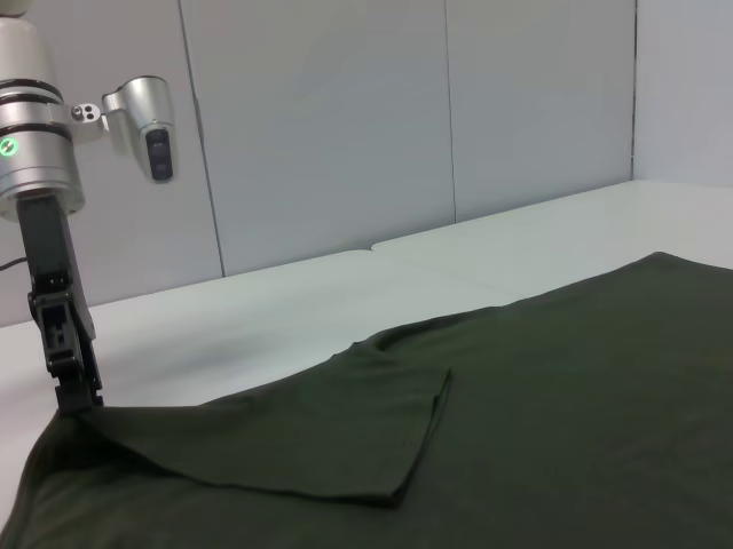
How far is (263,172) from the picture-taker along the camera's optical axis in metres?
0.898

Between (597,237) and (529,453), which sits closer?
(529,453)

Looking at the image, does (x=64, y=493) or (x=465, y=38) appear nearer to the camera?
(x=64, y=493)

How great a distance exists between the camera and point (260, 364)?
606 mm

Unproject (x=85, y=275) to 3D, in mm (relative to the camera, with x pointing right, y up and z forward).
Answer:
(-335, 1, 814)

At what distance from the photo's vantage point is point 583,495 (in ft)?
1.251

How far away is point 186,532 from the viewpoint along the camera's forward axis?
0.383 m

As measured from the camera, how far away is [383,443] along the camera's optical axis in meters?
0.450

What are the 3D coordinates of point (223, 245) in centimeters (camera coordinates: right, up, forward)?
(-19.1, 3.9, 88.6)

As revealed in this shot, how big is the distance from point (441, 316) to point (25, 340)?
1.409ft

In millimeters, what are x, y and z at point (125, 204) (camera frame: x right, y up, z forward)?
(-292, 85, 821)

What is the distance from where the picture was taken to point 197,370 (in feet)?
1.983

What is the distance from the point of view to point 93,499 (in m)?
0.420

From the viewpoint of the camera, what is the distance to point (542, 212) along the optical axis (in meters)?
1.096

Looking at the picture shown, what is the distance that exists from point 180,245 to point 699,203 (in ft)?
2.450

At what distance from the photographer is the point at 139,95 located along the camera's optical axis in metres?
0.535

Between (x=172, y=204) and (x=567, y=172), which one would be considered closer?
(x=172, y=204)

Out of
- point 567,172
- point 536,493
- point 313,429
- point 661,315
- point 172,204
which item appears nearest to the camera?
point 536,493

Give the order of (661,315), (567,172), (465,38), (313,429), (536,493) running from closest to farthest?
(536,493) → (313,429) → (661,315) → (465,38) → (567,172)

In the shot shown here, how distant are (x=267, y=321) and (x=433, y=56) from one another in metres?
0.500

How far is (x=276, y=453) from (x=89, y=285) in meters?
0.468

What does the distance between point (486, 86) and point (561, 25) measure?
16.7 centimetres

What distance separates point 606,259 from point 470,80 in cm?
37.4
